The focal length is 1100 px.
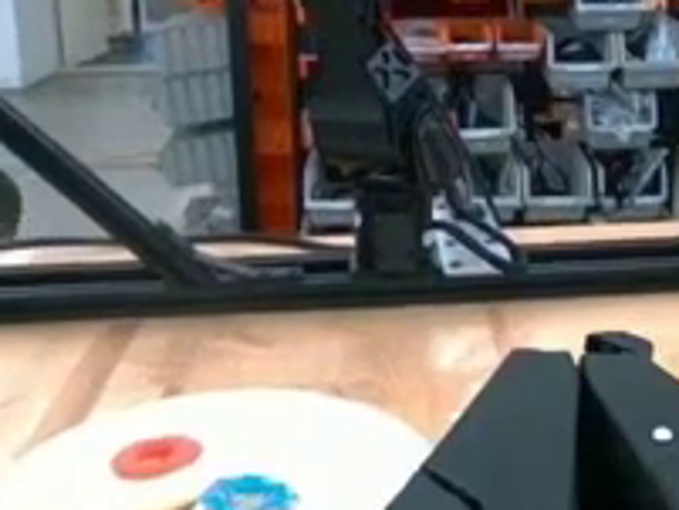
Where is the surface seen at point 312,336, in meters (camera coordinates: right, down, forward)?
(-0.015, 0.052, 0.730)

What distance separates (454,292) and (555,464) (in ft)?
2.310

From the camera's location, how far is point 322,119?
74.2 cm

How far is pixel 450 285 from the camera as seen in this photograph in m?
0.774

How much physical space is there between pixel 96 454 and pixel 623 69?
6.168 ft

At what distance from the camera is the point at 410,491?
0.072m

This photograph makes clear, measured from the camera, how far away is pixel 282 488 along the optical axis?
0.498 meters

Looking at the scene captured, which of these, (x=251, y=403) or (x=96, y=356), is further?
(x=96, y=356)

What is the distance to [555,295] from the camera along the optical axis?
30.44 inches

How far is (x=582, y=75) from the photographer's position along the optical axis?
2.232 meters

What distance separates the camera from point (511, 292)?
0.774 m

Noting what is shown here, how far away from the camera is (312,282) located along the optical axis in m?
0.785

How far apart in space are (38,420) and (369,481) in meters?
0.223

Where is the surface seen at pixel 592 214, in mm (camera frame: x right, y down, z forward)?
(532, -85, 2234)

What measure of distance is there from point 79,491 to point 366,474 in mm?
127
